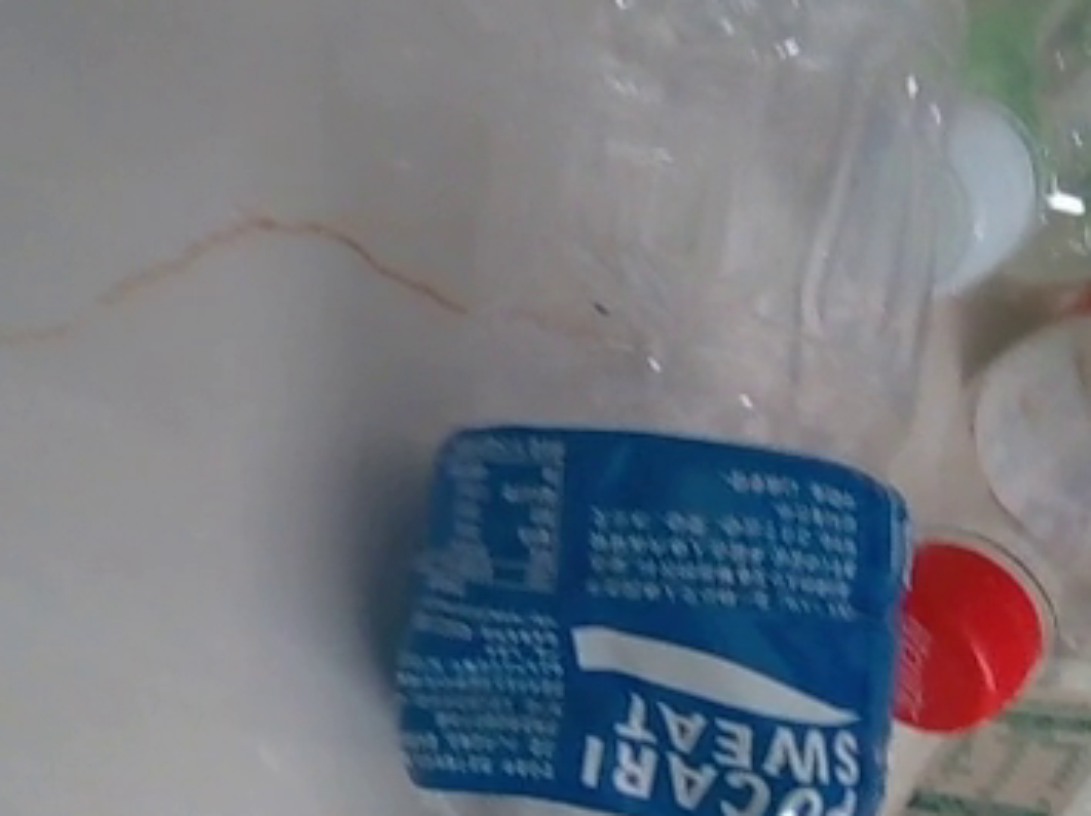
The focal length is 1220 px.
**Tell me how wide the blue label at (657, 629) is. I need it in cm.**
6 centimeters

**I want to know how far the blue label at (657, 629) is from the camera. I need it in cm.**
14 centimeters

